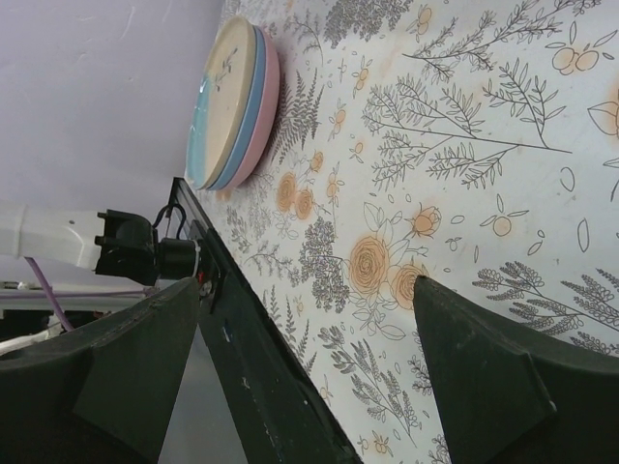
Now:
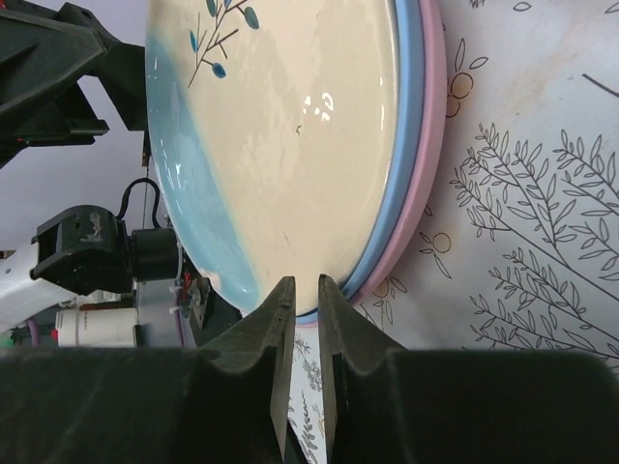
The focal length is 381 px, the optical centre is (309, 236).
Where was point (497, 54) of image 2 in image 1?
[375, 56]
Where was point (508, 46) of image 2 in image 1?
[379, 52]
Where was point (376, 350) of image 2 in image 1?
on the gripper
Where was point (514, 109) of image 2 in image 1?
[382, 75]
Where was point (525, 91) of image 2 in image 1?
[385, 66]
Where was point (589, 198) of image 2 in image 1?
[407, 97]
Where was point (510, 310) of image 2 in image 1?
[386, 161]
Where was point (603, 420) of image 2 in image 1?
on the gripper
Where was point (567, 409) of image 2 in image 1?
on the gripper
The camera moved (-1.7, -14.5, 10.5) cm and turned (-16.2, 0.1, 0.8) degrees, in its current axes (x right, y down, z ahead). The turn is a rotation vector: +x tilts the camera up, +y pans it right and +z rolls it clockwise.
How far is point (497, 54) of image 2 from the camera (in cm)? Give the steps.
In image 1: (375, 56)
Lens distortion: small
Without the rotation = (375, 56) rotated by (16.2, -0.1, -0.8) degrees = (384, -102)
Disparity in y = -102 - 54 = -156 px
Pixels from centre = -102 - 236 = -338 px
Depth = (focal length * move down - pixels from centre * move ahead) / disparity = (381 * (-14.5) - (-338) * 10.5) / (-156) = (-5524.5 - (-3549)) / (-156) = -1975.5 / (-156) = 12.7 cm
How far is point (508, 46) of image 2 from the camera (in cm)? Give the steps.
In image 1: (379, 52)
Lens distortion: small
Without the rotation = (379, 52) rotated by (16.2, -0.1, -0.8) degrees = (389, -108)
Disparity in y = -108 - 46 = -154 px
Pixels from centre = -108 - 236 = -344 px
Depth = (focal length * move down - pixels from centre * move ahead) / disparity = (381 * (-14.5) - (-344) * 10.5) / (-154) = (-5524.5 - (-3612)) / (-154) = -1912.5 / (-154) = 12.4 cm
